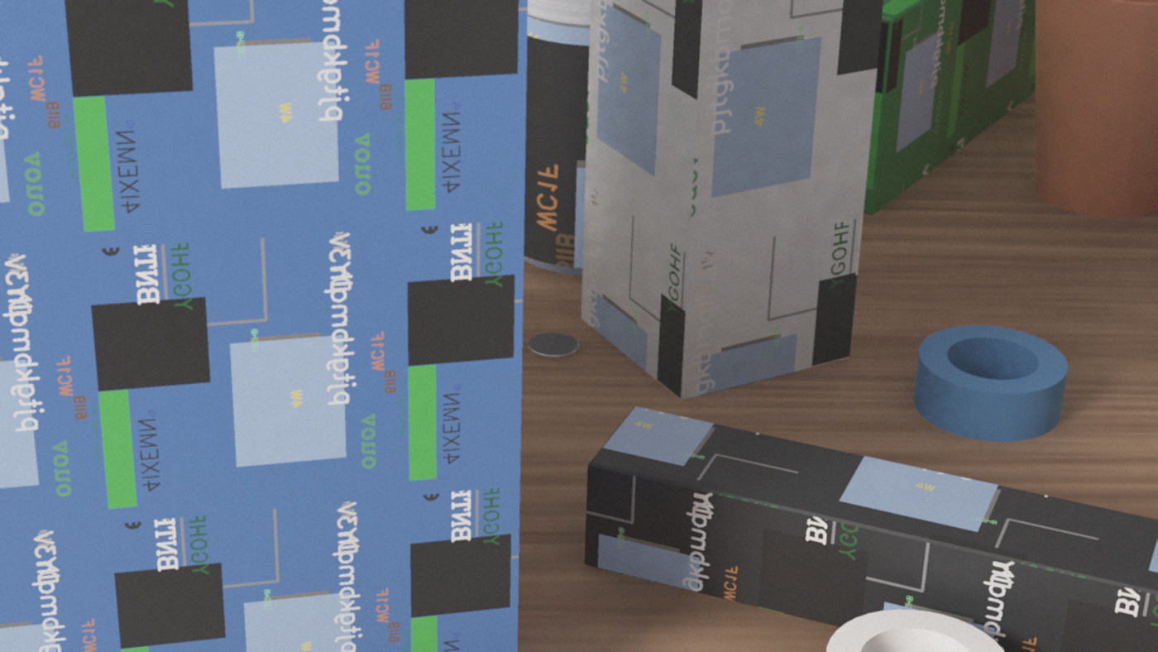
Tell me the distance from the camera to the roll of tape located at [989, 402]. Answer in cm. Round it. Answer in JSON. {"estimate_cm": 72}
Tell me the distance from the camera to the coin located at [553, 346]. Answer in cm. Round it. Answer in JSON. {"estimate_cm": 78}
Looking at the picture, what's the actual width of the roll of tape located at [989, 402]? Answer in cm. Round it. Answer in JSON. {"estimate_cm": 5}
